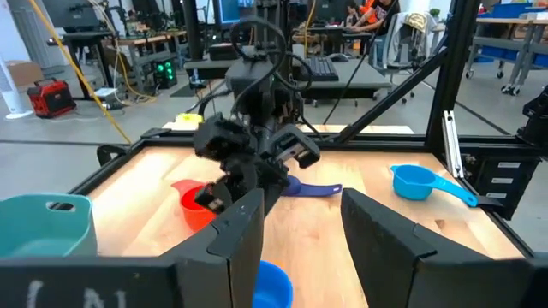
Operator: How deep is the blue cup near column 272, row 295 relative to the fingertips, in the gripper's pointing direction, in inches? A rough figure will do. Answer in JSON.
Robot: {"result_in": 6}
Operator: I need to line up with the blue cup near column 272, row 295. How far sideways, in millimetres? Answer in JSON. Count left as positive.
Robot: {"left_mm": 15}
